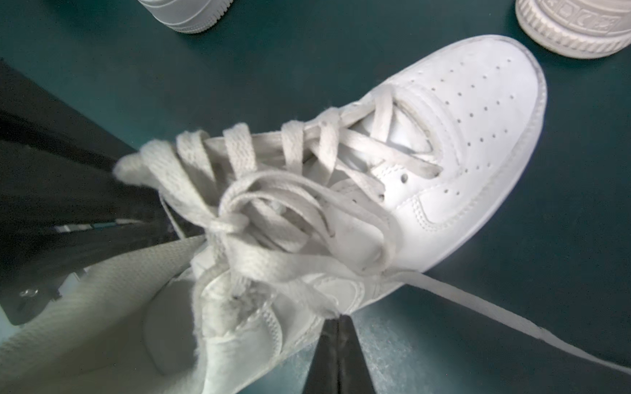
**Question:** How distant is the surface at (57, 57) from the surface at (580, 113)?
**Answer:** approximately 0.496 meters

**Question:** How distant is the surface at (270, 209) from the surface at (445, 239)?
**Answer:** approximately 0.099 meters

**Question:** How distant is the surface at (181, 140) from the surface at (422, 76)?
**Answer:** approximately 0.114 meters

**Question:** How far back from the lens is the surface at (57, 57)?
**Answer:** approximately 0.289 meters

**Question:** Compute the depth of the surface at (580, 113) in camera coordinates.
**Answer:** approximately 0.153 meters

